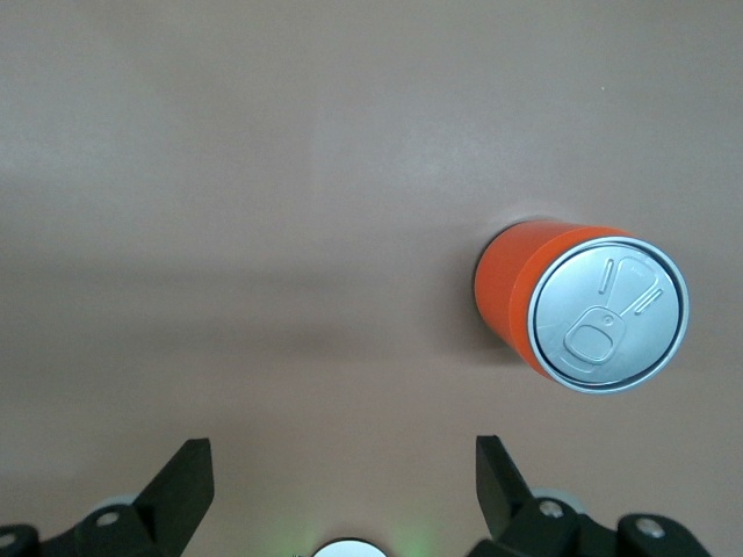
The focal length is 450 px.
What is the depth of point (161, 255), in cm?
64.3
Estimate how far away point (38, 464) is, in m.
0.702
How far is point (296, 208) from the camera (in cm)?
63.1
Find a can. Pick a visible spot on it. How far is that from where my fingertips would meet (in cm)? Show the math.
Where the fingertips would meet: at (344, 443), depth ~ 16.4 cm
Can: at (589, 302), depth ~ 44.6 cm
Ahead = object depth - fingertip depth = 44.6 - 16.4 = 28.2 cm
Right of the fingertips ~ 22.5 cm
Down from the fingertips ~ -3.8 cm
Total distance = sqrt(ahead**2 + right**2 + down**2) = sqrt(28.2**2 + 22.5**2 + (-3.8)**2) = 36.3 cm
